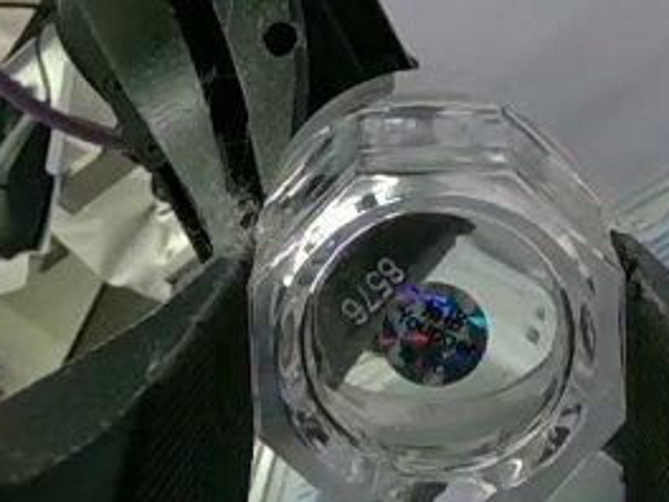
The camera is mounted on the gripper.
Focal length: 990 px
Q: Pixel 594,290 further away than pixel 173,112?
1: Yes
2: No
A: 2
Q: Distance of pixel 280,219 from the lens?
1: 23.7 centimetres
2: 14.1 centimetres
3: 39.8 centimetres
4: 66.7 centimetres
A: 2
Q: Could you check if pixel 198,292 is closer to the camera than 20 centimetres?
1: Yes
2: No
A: 1
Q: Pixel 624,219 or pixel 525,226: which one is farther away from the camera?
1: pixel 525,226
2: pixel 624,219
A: 2
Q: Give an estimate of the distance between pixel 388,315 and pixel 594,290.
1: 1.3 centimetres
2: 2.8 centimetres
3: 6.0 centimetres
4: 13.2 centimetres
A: 2
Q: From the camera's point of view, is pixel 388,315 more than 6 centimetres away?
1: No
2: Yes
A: 2
